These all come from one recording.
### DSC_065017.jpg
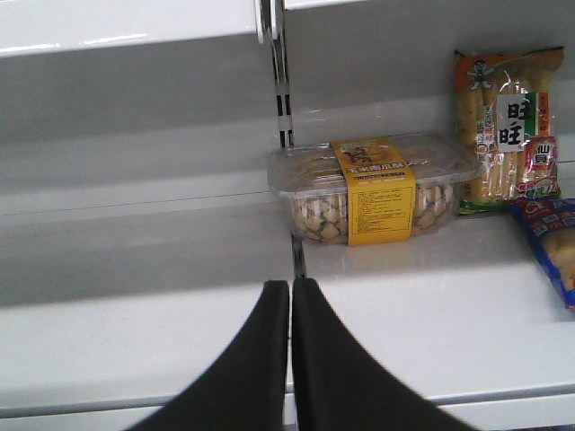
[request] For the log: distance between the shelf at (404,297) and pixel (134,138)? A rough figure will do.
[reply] 422 mm
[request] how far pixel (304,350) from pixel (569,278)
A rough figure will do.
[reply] 415 mm
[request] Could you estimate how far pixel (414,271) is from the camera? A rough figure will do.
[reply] 469 mm
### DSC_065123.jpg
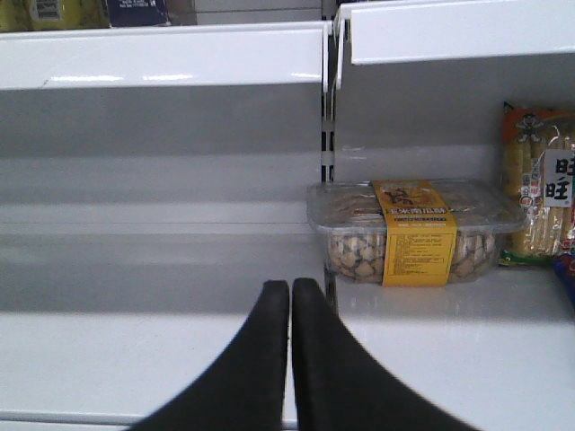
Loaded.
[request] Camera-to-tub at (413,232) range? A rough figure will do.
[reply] 471 mm
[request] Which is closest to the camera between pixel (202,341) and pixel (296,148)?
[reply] pixel (202,341)
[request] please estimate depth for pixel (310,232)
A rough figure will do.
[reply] 665 mm
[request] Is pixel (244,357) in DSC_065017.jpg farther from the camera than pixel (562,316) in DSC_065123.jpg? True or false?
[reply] false
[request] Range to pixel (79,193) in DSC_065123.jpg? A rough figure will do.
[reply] 680 mm
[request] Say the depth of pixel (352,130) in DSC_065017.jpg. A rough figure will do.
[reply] 618 mm
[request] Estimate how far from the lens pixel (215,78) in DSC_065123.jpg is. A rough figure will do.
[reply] 237 mm
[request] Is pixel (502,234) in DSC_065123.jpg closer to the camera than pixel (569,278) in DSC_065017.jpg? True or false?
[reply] false
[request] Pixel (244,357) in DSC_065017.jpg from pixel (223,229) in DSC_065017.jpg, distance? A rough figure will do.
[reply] 533 mm
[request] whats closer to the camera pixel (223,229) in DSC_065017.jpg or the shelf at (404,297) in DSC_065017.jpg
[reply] the shelf at (404,297) in DSC_065017.jpg
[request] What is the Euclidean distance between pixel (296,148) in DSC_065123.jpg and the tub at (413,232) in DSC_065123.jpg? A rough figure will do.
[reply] 222 mm
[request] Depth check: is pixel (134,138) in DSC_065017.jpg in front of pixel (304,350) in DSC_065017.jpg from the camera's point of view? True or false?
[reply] false
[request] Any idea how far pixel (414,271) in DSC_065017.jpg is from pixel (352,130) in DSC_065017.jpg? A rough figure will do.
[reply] 235 mm
